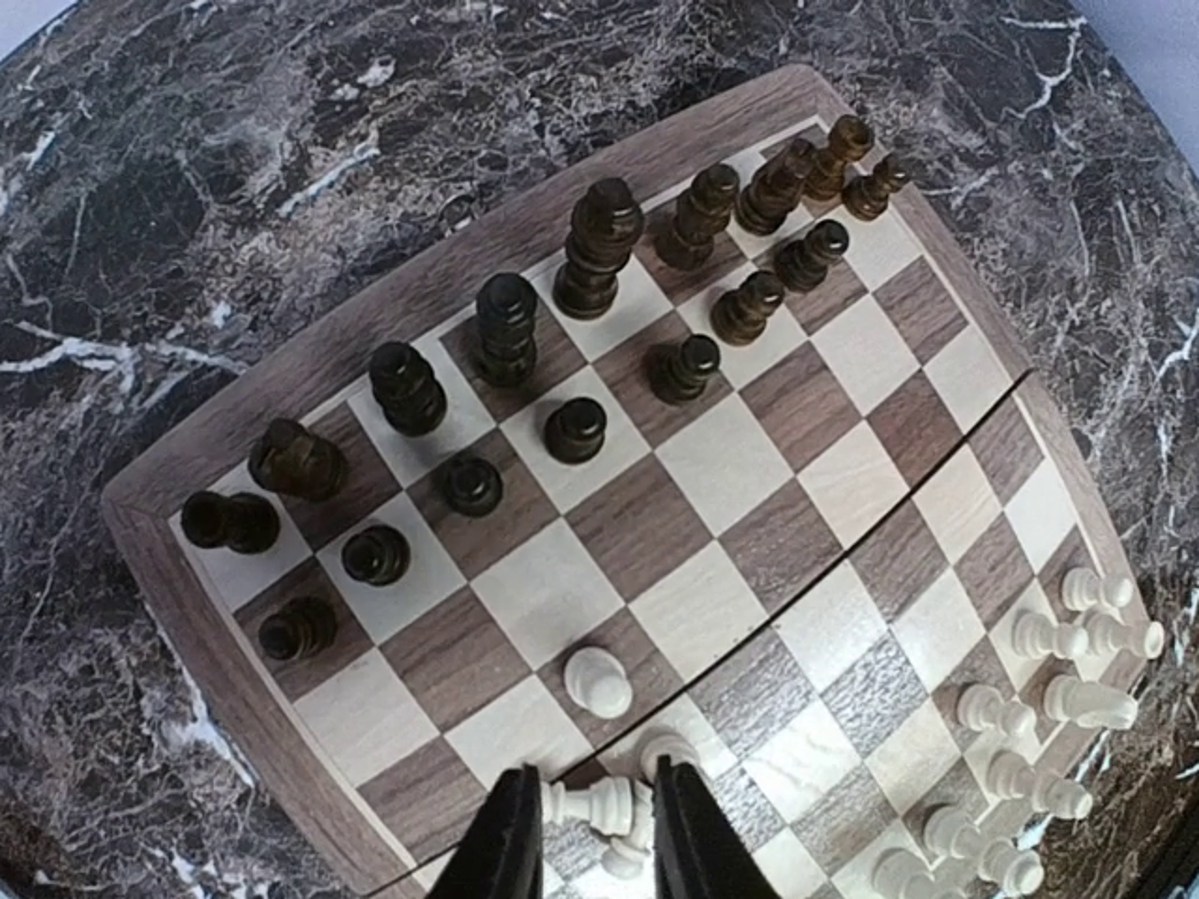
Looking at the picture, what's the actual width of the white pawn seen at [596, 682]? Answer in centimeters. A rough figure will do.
Around 2 centimeters.

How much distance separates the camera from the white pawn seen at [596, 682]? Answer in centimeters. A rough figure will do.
Around 16 centimeters.

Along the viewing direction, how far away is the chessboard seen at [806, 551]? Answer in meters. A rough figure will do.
Around 0.18 meters.

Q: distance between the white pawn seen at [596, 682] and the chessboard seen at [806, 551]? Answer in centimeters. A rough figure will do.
Around 7 centimeters.

